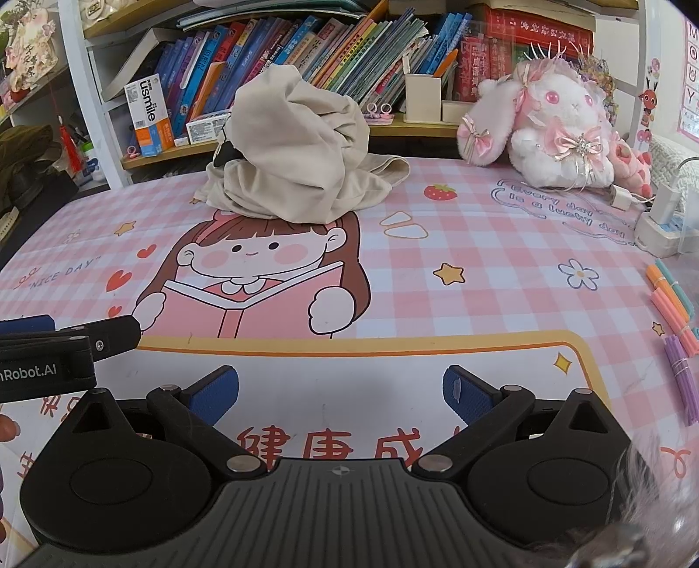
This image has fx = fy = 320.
Point <546, 360> sits 18 centimeters from the camera.
Point <512, 393> has a depth from the camera of 8 centimeters.
Point <335, 205> and point <169, 69> are 45 centimeters apart.
The 3D distance between point <219, 317> and point <512, 393> comes to 20 centimeters.
Point <335, 205> has a depth from the camera of 31 centimeters.
From where the picture was taken, point <219, 317> is about 23 centimeters away.
